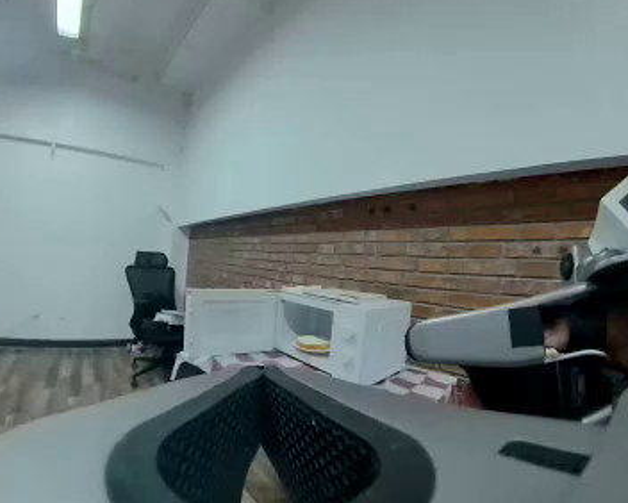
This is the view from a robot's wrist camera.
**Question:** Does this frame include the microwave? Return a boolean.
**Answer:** true

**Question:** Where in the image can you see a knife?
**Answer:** I don't see a knife.

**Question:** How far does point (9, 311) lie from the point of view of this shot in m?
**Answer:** 1.58 m

